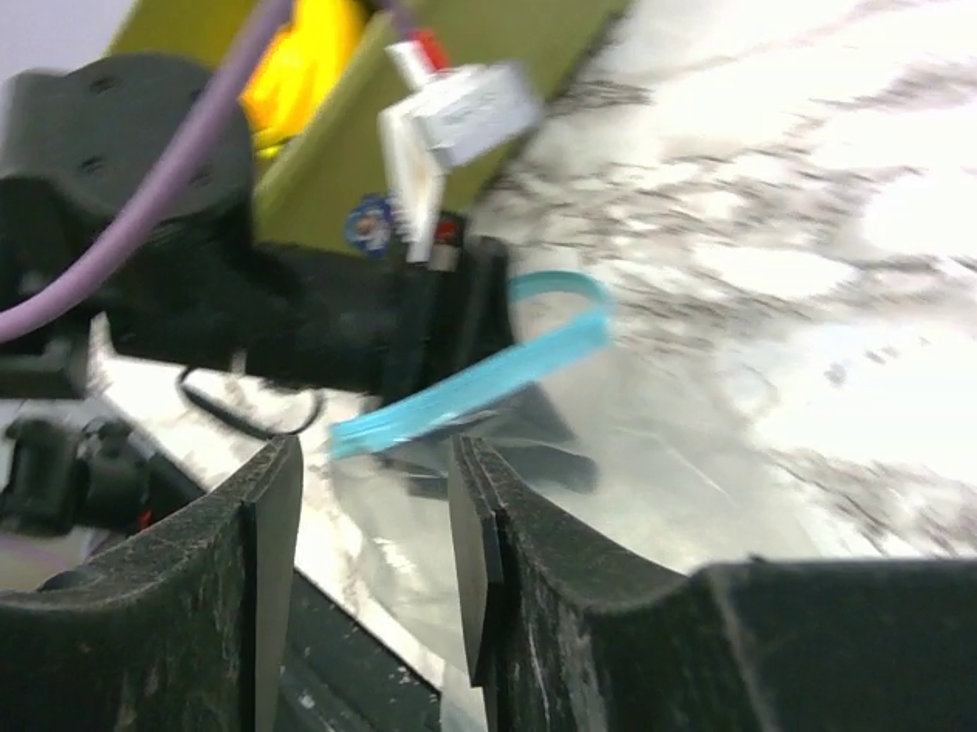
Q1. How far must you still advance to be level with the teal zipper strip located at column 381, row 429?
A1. 49mm along the approach axis.

